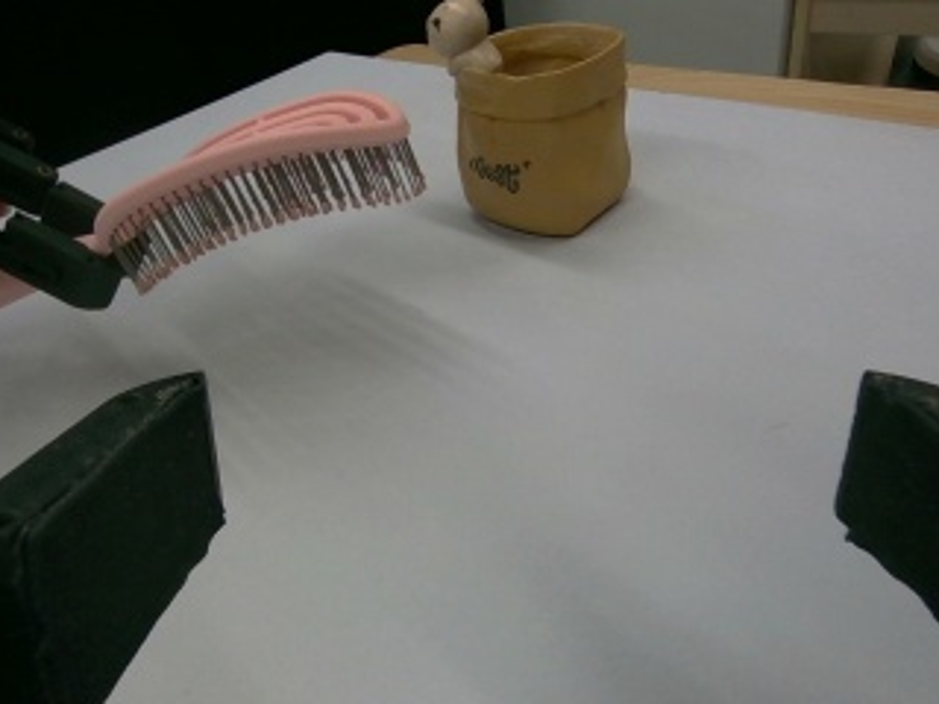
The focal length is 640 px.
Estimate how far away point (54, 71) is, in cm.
107.8
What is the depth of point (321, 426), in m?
0.24
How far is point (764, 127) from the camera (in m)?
0.35
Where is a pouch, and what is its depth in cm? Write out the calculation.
Location: (544, 124)
Edge pixels: (460, 133), (624, 128)
Size in pixels = sqrt((624 - 460)**2 + (133 - 128)**2) = 164 px
True size ~ 7.4 cm
Depth = focal length * true size / size in pixels = 640 * 7.4 / 164 = 28.9 cm
